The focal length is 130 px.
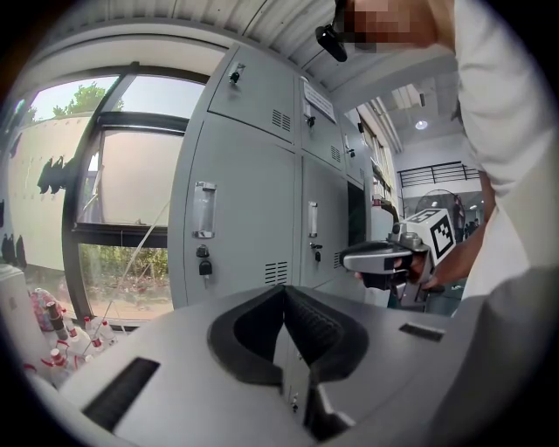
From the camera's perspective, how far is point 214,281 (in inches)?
9.33

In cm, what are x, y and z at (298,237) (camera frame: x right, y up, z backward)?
(4.7, -4.1, -36.7)

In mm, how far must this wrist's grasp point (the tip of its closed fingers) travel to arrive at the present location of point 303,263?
281

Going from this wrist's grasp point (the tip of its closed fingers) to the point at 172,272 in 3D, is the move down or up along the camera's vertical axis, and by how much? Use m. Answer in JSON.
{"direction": "down", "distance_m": 0.039}

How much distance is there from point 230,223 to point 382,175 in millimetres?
4875

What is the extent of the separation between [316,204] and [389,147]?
22.144ft

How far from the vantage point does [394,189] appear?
13.858 ft

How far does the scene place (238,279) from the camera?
267 mm

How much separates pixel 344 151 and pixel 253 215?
57.4 centimetres

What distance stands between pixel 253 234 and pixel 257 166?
16.3 centimetres

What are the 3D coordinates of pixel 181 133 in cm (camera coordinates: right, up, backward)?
(-77.9, 69.6, -76.1)

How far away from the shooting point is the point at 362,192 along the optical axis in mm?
668

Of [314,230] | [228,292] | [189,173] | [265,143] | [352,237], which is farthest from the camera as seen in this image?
[352,237]

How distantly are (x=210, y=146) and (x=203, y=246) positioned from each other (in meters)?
0.209

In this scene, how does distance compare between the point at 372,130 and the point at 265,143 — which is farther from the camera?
the point at 372,130

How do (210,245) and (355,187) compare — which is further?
(355,187)

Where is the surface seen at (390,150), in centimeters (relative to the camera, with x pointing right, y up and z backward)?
(471.4, 311.2, -431.6)

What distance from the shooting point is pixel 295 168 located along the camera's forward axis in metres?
0.374

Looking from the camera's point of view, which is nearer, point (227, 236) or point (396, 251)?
point (396, 251)

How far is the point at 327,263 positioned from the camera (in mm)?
444

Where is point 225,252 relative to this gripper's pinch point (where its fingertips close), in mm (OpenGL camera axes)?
(-122, -9, -145)

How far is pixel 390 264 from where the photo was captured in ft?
0.499

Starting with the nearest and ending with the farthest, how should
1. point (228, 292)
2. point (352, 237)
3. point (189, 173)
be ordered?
point (189, 173) → point (228, 292) → point (352, 237)

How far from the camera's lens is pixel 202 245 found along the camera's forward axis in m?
0.229

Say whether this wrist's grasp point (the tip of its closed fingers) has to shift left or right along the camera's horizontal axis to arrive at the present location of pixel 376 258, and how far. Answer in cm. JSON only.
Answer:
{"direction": "right", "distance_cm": 12.5}

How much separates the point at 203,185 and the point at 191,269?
0.163 meters

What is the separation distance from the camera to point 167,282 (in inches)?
31.51
